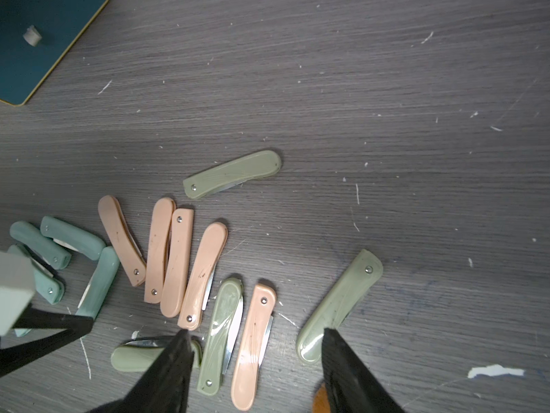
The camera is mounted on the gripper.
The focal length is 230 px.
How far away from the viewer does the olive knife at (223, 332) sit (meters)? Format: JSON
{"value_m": 0.211}
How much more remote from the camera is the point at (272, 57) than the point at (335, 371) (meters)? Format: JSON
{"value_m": 0.149}
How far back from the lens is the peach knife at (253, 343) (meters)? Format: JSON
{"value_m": 0.201}
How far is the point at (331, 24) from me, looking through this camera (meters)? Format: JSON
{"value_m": 0.221}
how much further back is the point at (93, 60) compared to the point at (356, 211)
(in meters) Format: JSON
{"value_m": 0.084}
